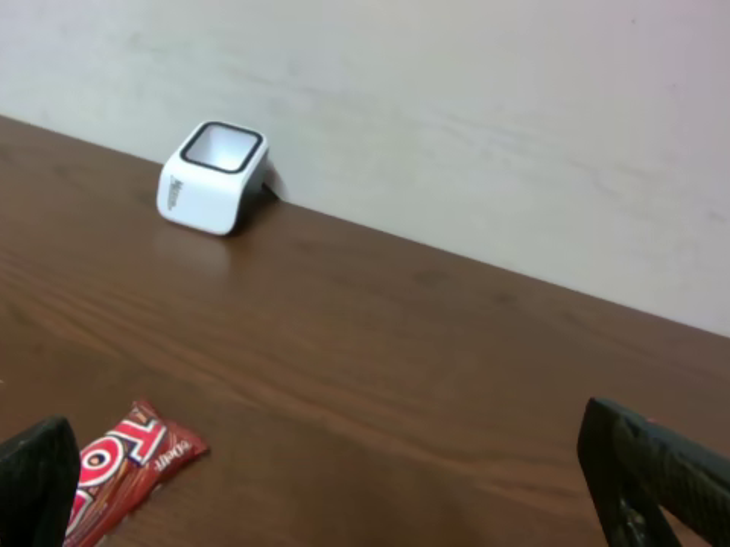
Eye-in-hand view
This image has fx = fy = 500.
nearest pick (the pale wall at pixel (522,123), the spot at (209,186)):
The spot at (209,186).
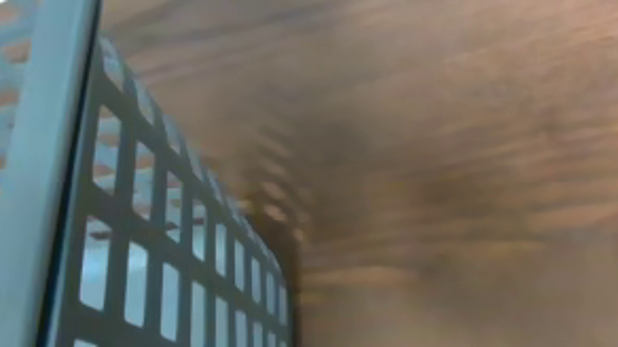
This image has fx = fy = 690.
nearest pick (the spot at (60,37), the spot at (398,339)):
The spot at (60,37).
